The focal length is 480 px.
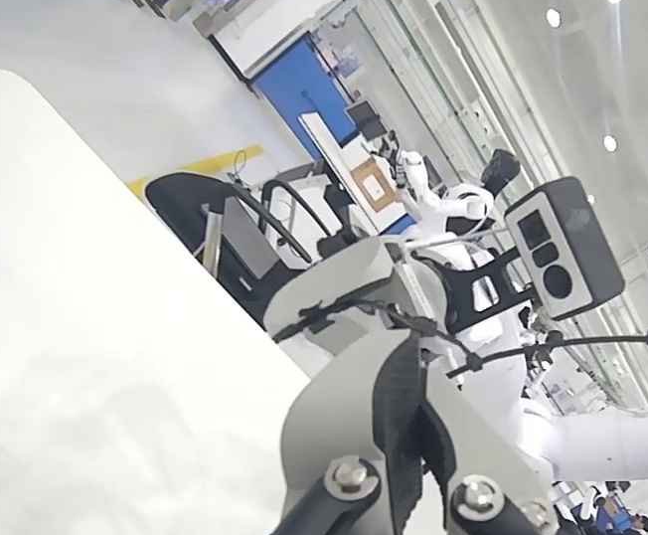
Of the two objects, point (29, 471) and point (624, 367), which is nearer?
point (29, 471)

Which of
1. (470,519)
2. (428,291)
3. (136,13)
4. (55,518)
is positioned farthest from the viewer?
(136,13)

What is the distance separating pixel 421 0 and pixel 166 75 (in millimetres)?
3692

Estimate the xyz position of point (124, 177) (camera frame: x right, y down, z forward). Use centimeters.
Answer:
(-83.2, -36.6, 228.5)

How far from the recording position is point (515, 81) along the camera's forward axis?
6.019m

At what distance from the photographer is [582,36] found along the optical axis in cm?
560.0

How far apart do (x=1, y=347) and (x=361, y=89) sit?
6.493m

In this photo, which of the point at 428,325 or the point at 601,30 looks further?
the point at 601,30

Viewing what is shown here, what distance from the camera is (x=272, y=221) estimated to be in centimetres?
118.1

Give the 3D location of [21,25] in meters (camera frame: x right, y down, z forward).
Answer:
(-1.278, -1.011, 2.430)

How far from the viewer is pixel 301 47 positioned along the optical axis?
5.960 m

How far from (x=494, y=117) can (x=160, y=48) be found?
12.933 feet

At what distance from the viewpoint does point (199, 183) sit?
1319mm

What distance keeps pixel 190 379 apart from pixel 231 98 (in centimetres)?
488.3

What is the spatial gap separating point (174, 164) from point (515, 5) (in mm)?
4923

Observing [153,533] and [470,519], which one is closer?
[470,519]

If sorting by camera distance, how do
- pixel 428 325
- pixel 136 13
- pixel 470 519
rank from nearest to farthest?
pixel 470 519 < pixel 428 325 < pixel 136 13

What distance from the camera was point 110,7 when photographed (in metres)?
3.700

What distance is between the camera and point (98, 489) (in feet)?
1.175

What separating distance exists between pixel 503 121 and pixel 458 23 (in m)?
1.226

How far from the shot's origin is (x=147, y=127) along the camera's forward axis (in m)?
2.888

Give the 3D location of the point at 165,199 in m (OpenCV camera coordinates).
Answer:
(-0.365, -0.152, 1.240)

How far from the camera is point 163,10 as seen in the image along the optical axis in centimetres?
477.1
